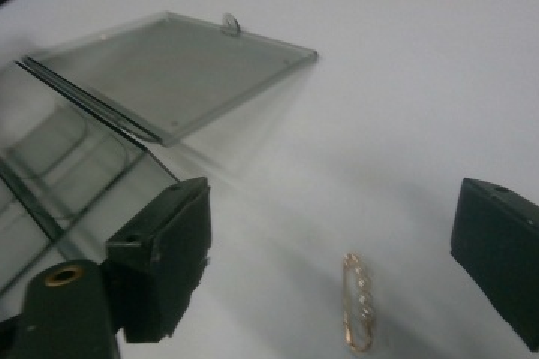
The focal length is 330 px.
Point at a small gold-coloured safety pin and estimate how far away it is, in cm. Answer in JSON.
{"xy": [357, 304], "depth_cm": 13.3}
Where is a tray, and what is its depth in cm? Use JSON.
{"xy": [50, 195], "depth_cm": 21.4}
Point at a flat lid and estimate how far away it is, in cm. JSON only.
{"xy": [175, 71], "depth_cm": 25.6}
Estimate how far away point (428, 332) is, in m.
0.12
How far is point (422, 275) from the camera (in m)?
0.13
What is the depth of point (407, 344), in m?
0.12
